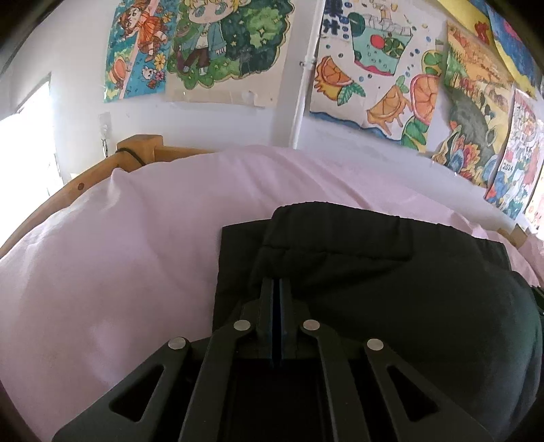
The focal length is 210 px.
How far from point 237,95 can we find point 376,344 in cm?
42.7

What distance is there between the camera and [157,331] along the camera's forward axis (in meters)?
0.11

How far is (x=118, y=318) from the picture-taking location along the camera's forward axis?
0.325 ft

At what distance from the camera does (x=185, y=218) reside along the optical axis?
0.17 m

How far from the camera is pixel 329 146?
0.38 meters

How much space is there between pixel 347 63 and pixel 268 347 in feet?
1.36

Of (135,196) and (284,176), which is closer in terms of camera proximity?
(135,196)

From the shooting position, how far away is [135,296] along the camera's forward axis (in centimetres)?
11.4

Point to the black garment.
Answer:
(391, 282)

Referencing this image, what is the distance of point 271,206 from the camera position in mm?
200

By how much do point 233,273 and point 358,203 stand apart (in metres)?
0.18

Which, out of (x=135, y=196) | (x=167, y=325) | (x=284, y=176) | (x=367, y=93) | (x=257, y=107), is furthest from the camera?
(x=257, y=107)

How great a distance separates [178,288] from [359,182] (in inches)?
10.93

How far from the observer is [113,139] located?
0.43m

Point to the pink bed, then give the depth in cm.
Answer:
[119,255], 12.5 cm

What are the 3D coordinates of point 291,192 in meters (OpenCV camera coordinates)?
(0.021, -0.039, 0.224)

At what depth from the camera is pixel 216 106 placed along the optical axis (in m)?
0.36

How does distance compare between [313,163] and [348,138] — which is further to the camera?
[348,138]

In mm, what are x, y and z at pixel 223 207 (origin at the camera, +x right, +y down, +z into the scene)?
(-45, -19, 185)
